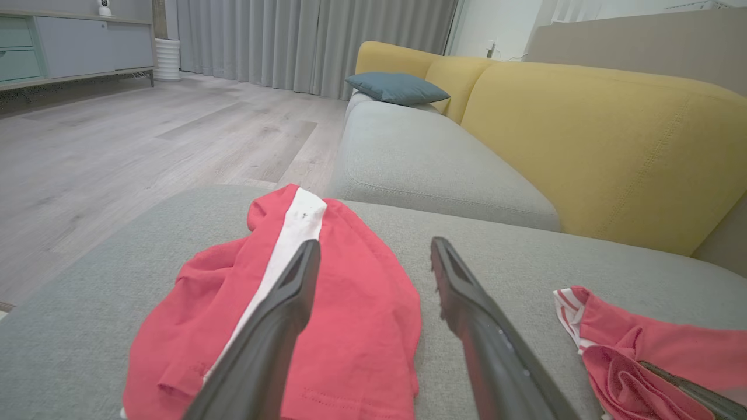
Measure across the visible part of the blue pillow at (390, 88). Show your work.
Real size ≈ 53.2 cm
Endpoints: (355, 87), (443, 90)
Size in the image = √((443 − 355)² + (90 − 87)²) = 88 px
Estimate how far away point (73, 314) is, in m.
0.213
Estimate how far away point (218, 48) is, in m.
3.230
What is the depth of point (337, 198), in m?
0.659
